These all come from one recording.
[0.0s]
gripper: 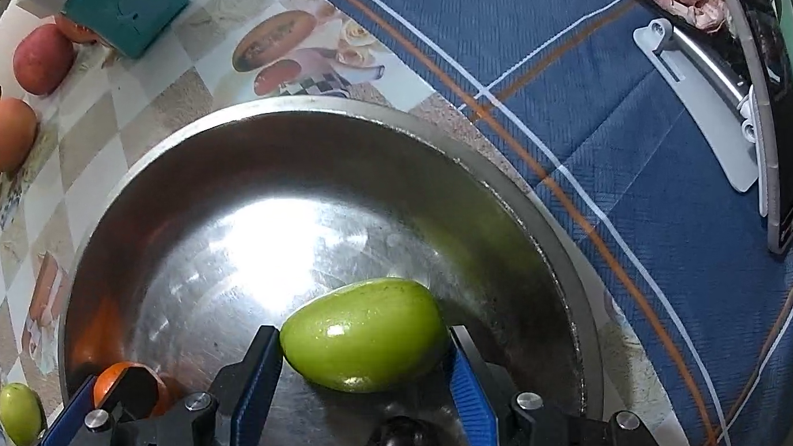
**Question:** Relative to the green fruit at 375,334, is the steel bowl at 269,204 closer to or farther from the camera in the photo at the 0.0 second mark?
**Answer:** Farther.

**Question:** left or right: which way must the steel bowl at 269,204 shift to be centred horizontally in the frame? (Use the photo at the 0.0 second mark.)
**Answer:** Right.

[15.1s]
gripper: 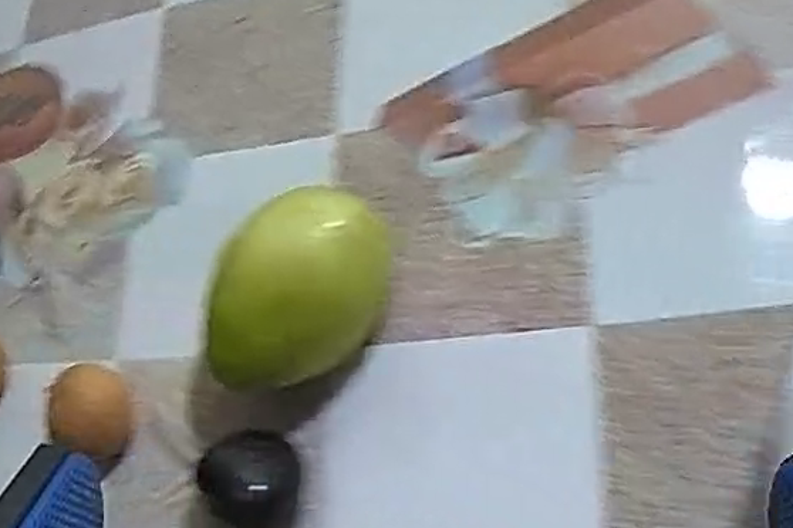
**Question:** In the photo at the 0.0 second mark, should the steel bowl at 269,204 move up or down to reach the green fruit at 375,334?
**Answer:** Down.

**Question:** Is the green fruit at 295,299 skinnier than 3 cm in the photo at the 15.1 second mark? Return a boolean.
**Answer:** False

